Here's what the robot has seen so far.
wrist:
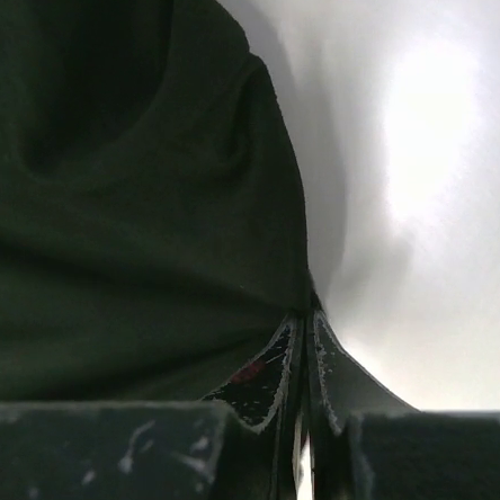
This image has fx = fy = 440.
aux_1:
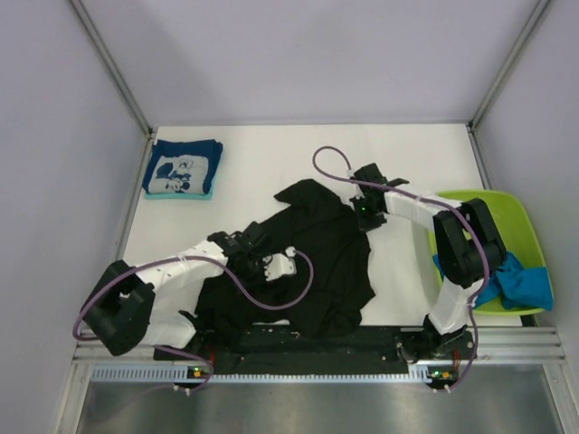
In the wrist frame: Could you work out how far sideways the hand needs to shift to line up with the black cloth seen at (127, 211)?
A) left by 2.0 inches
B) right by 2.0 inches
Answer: A
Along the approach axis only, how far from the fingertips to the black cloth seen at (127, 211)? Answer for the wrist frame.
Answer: 0.4 inches
